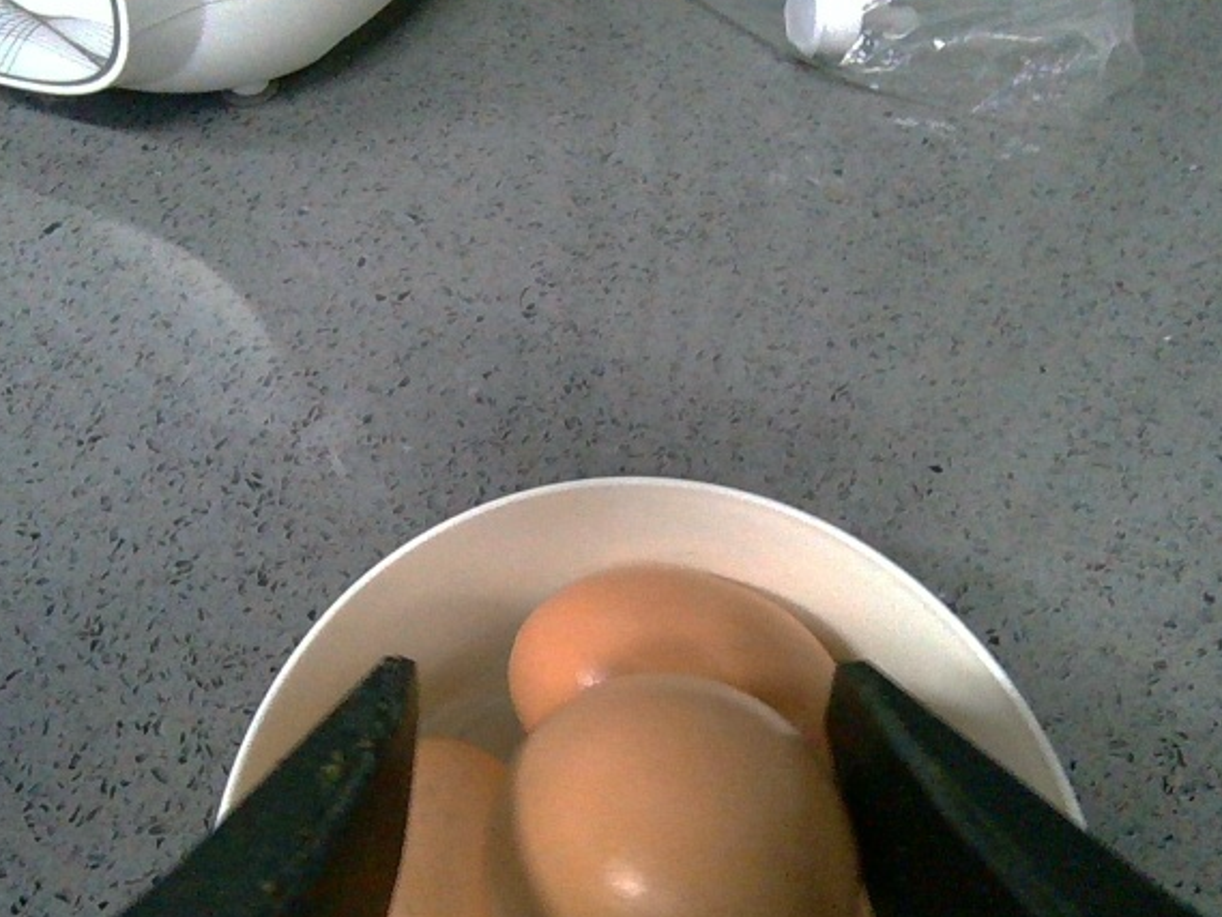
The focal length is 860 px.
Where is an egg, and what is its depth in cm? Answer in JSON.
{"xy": [675, 860], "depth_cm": 7.9}
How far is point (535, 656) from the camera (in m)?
0.138
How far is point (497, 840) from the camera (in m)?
0.094
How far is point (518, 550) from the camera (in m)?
0.142
